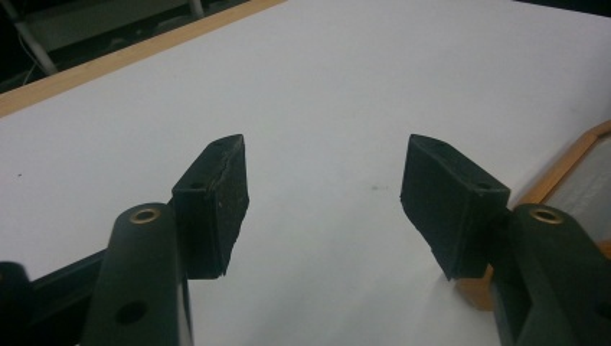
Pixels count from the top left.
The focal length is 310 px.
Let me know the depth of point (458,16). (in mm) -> 412 millimetres
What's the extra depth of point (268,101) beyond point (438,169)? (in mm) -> 199 millimetres
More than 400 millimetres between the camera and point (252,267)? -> no
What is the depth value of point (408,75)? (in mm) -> 311 millimetres
